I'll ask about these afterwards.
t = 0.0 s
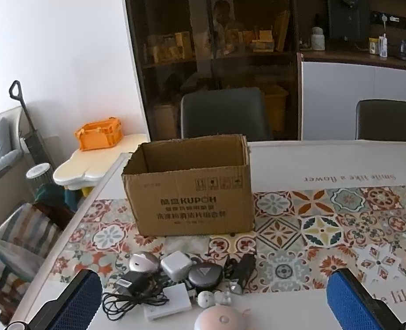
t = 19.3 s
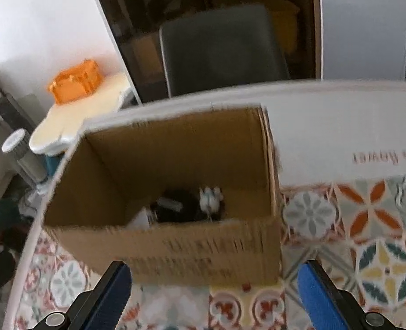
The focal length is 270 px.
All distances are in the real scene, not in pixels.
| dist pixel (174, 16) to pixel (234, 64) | 460 mm |
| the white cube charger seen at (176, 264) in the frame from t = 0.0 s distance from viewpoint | 435 mm |
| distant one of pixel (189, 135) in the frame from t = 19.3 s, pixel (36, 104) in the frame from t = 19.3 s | Pixel (36, 104) in the frame from t = 19.3 s |
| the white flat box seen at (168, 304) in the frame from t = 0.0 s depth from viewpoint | 379 mm |
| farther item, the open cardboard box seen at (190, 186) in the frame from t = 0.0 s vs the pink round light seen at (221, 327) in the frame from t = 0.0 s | The open cardboard box |
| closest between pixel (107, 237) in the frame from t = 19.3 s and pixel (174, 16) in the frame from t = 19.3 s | Pixel (107, 237) in the frame from t = 19.3 s |
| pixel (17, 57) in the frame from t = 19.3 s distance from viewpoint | 1436 mm |
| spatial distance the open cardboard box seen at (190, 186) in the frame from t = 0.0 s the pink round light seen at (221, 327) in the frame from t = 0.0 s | 247 mm |
